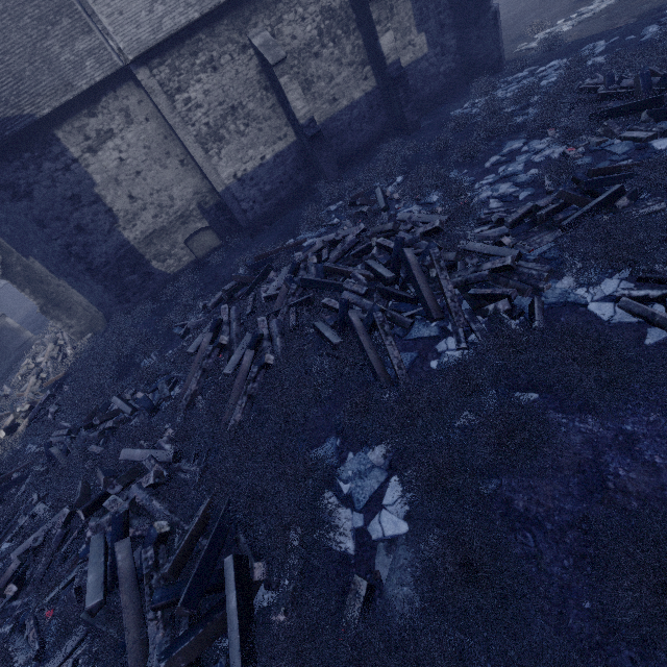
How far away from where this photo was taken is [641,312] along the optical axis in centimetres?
424

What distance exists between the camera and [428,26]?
566 inches

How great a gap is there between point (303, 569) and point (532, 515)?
2.65 m

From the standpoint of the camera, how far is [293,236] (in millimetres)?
12797

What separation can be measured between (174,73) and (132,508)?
44.8 feet

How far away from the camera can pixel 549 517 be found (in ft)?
11.1

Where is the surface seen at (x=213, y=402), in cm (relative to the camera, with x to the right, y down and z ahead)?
(-234, 135, 649)

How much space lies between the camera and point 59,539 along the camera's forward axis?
20.0 feet

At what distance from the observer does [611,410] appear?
3.64m

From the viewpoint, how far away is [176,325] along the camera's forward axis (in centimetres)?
1137

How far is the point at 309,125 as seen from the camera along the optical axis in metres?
13.1

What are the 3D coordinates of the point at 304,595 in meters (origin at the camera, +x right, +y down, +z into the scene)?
(-0.31, 2.86, 3.63)

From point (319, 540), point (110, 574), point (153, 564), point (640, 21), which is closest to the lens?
point (319, 540)

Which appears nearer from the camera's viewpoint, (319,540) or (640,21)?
(319,540)

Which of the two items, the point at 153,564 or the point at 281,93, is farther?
the point at 281,93

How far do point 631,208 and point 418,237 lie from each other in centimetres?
356

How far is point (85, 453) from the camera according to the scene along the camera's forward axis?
7902 millimetres

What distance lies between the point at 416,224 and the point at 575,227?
3.35m

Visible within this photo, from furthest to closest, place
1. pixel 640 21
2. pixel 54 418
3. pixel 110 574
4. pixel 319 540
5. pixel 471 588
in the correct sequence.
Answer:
1. pixel 640 21
2. pixel 54 418
3. pixel 110 574
4. pixel 319 540
5. pixel 471 588

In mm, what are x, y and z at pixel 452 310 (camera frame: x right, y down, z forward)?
(2032, -399, 5680)

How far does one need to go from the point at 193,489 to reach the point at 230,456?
2.79ft

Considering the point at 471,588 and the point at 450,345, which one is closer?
the point at 471,588

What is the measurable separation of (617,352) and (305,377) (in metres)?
4.38
